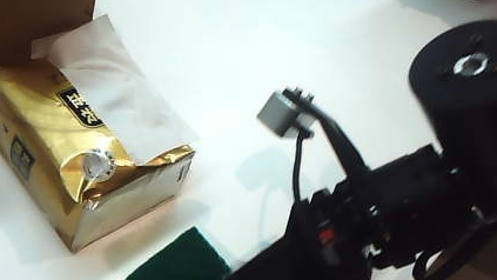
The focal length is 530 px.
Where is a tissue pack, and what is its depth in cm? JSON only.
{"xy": [73, 165], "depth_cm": 35.0}
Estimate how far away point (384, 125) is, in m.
0.583
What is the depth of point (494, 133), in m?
0.253
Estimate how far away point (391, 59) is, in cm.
68.4
